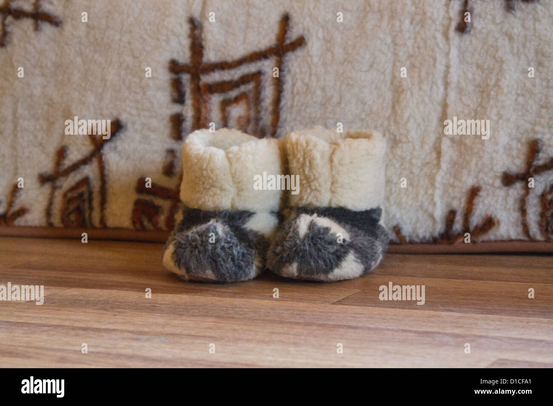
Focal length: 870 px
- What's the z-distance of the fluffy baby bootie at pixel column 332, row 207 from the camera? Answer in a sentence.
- The photo places the fluffy baby bootie at pixel column 332, row 207 at a depth of 28.6in.
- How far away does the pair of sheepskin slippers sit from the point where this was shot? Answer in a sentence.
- The pair of sheepskin slippers is at a depth of 29.7in.
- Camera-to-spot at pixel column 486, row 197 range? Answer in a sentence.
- From the viewpoint of this photo, the spot at pixel column 486, row 197 is 31.4in away.
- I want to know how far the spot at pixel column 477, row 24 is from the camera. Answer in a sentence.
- The spot at pixel column 477, row 24 is at a depth of 31.2in.
